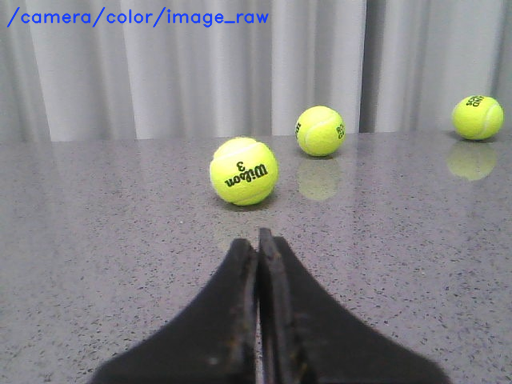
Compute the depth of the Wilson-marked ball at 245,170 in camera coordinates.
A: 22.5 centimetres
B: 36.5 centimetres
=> B: 36.5 centimetres
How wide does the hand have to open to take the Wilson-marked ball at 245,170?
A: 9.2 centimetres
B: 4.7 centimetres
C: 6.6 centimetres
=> C: 6.6 centimetres
